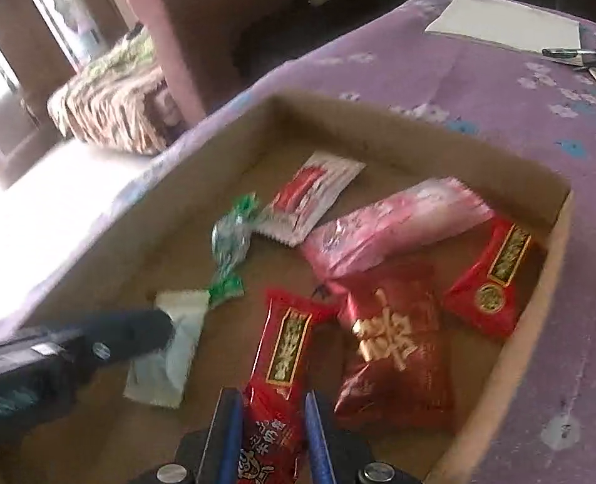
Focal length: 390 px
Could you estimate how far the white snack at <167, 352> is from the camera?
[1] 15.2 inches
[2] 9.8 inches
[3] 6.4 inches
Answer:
[3]
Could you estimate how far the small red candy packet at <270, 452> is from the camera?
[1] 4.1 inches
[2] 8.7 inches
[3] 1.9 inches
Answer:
[1]
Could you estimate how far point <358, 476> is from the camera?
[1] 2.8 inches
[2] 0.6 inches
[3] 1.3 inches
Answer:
[1]
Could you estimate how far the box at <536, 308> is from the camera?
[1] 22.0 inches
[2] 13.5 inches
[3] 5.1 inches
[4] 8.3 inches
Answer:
[3]
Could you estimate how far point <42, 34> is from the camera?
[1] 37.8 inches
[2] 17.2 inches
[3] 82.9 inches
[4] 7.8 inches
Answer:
[3]
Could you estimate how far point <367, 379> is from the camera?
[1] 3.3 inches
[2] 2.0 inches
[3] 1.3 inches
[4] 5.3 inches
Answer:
[4]
